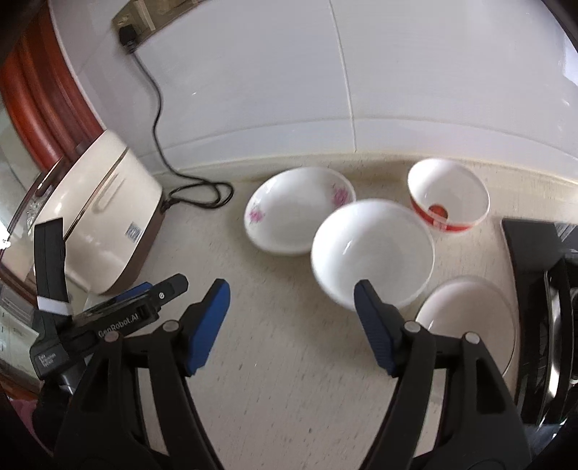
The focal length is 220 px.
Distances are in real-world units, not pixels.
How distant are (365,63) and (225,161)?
0.291 m

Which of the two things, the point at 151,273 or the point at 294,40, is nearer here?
the point at 294,40

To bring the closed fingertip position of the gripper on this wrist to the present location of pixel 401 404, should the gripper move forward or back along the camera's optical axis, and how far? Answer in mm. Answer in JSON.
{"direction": "back", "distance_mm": 88}

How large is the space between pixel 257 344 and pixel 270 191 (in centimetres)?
22.3

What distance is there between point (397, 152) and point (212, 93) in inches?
11.74

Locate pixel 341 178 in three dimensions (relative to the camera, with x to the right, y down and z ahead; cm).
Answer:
(7.1, -7.8, 31.5)

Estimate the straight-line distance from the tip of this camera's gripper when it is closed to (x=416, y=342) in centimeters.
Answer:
7.8

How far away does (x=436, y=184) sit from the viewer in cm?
24.2

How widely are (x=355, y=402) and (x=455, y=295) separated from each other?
139 mm

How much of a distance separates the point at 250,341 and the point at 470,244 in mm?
297

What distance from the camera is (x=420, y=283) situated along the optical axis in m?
0.168

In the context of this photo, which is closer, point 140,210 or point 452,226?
point 452,226

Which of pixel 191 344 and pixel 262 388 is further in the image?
pixel 262 388

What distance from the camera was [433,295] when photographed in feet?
0.517

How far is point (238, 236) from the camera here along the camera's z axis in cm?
32.8

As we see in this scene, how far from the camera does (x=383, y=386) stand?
164 mm

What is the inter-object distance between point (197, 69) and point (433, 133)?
0.366m

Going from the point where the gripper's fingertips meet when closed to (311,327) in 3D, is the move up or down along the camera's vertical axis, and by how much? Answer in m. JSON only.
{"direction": "down", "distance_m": 0.067}

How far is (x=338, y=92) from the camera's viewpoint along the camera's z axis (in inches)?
9.71

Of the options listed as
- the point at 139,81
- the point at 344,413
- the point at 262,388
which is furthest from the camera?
the point at 139,81

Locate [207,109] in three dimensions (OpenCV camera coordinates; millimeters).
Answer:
(-144, -206, 317)

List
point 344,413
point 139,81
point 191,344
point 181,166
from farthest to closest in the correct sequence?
point 181,166
point 139,81
point 344,413
point 191,344

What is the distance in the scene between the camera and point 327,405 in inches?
6.55

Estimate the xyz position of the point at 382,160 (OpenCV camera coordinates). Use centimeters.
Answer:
(12.9, -10.2, 29.3)

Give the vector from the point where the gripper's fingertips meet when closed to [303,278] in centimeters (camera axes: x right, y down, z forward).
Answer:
(1.2, 1.9, 13.2)

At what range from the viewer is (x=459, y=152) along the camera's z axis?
23.7cm

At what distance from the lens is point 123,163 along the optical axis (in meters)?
0.297
